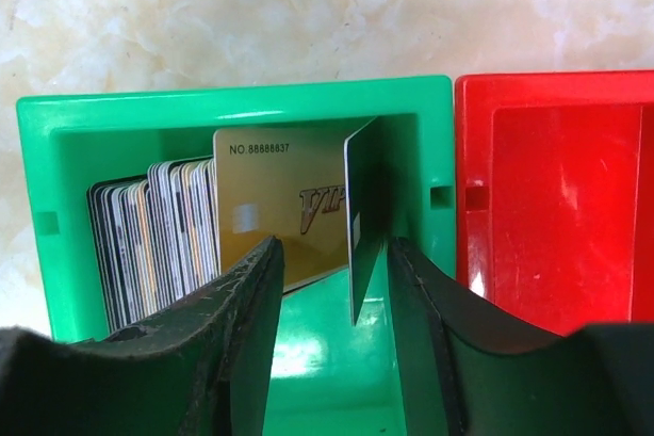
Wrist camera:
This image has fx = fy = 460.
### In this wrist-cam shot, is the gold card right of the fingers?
No.

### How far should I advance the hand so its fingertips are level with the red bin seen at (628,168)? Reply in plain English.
Roughly 0.062 m.

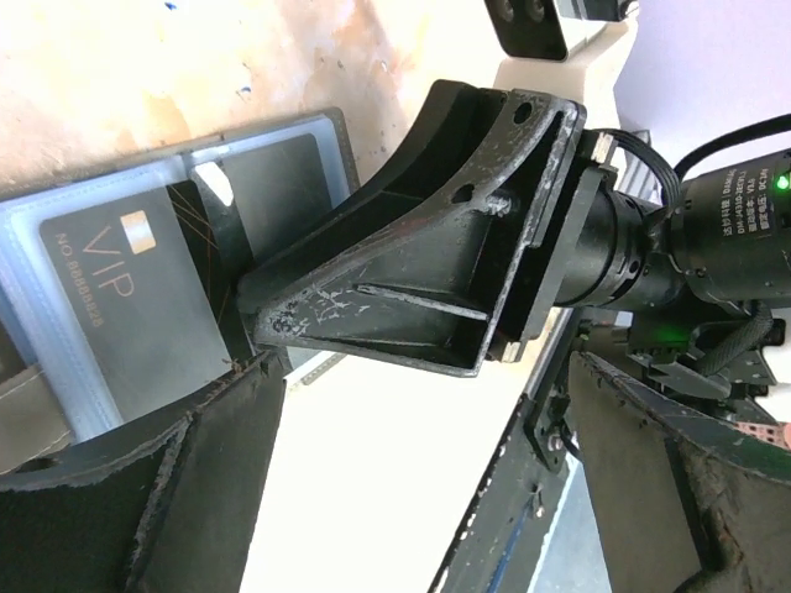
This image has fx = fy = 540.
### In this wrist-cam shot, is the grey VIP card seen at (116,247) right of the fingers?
No.

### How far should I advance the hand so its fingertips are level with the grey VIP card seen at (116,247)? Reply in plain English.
Roughly 0.024 m.

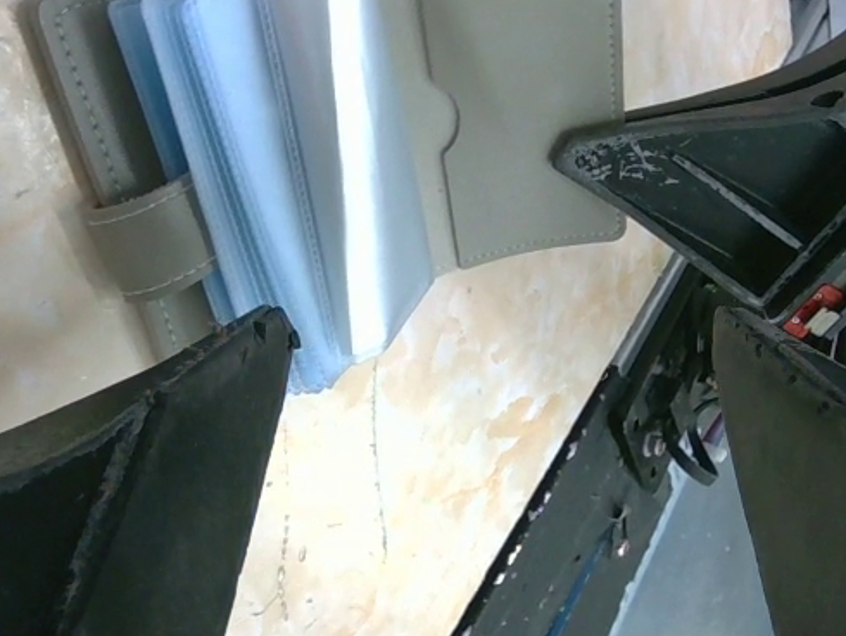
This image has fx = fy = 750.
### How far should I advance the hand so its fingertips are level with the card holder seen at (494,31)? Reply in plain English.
Roughly 0.101 m.

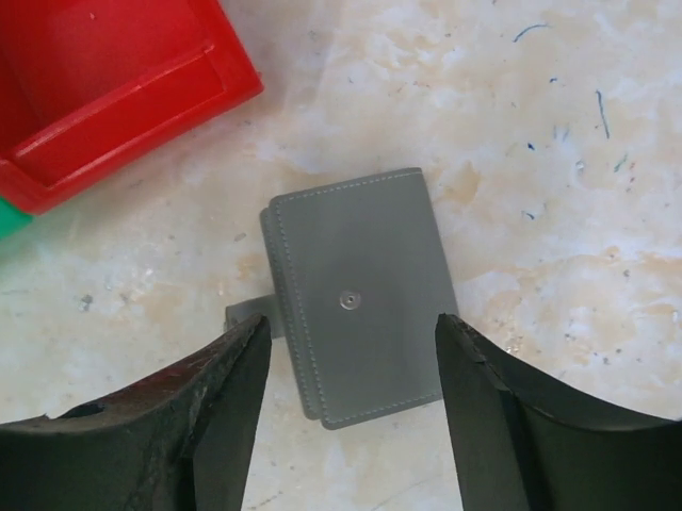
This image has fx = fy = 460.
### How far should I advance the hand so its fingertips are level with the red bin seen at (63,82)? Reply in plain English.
Roughly 0.138 m.

